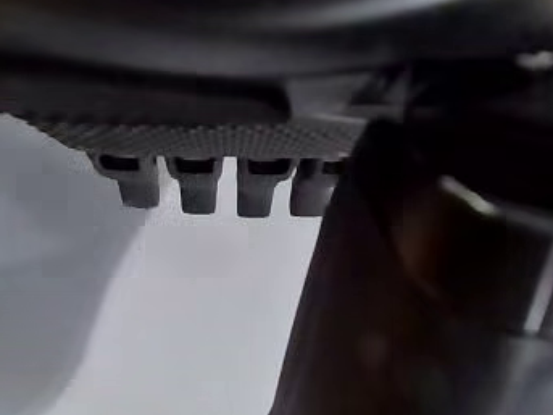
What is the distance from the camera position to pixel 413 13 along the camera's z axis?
0.051m

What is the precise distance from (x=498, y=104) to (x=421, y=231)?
0.017 meters

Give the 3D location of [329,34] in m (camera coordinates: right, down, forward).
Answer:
(0.005, -0.017, 0.051)

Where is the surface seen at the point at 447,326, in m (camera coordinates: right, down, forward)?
(0.015, 0.011, 0.045)

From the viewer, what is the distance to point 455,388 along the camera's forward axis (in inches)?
1.79

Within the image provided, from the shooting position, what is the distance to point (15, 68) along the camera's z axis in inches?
2.08

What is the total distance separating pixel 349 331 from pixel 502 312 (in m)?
0.015

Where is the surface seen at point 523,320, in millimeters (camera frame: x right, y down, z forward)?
(21, 10, 44)

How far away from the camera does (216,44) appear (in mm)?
52

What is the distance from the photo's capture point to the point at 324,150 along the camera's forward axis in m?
0.074

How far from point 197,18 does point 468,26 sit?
0.026 m

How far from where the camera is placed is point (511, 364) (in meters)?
0.045

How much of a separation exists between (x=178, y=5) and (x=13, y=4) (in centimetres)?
1.6

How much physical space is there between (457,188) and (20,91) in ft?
0.161

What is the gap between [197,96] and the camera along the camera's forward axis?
0.058 metres

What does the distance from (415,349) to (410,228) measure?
0.012m

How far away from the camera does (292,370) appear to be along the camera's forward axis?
0.061m

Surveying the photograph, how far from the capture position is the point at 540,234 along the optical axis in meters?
0.042
